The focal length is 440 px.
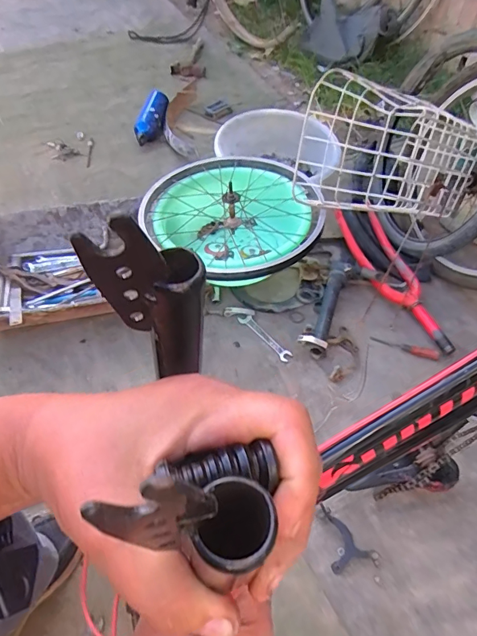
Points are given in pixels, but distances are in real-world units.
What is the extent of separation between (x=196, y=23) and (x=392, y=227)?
1.151 metres

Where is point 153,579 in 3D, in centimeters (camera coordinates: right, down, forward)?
(-3.0, 9.4, 15.9)

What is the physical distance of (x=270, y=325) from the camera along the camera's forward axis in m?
0.996

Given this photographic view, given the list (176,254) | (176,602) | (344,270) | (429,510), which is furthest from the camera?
(344,270)

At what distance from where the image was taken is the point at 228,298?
3.306 feet

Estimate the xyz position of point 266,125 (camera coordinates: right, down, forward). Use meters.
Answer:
(0.076, -0.530, 1.213)

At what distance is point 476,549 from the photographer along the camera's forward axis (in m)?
0.730

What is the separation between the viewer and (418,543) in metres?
0.738

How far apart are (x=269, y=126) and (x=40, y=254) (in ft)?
2.280

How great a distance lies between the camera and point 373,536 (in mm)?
734

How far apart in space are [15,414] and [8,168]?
134.0cm

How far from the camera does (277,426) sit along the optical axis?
166 millimetres

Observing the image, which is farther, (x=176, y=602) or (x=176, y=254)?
(x=176, y=254)

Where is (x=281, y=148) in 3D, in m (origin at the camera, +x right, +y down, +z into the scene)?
(0.127, -0.500, 1.302)

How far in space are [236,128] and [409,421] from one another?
0.991 meters

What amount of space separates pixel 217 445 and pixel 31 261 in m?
1.044

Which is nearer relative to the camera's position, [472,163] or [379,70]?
[472,163]

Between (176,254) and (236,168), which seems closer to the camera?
(176,254)

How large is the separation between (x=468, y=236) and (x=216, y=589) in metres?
0.896

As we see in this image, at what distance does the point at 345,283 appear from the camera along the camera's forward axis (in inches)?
40.14

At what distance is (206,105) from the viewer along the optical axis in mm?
1395

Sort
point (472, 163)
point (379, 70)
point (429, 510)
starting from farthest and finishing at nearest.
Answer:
1. point (379, 70)
2. point (472, 163)
3. point (429, 510)

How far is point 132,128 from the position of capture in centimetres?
134.4
